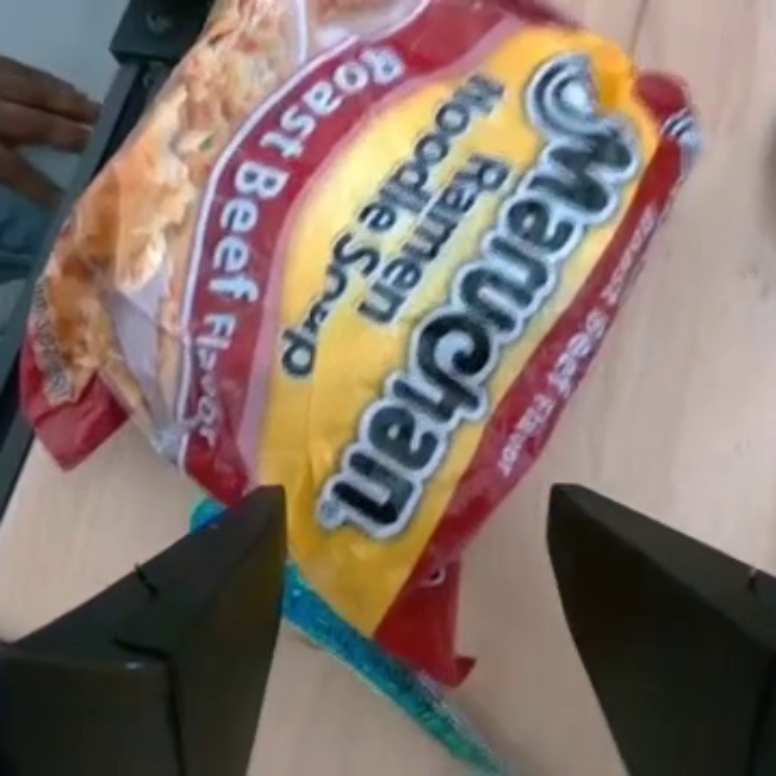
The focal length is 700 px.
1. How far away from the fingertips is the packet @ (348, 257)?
4.4 centimetres
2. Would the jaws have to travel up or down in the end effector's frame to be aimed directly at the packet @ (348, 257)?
up
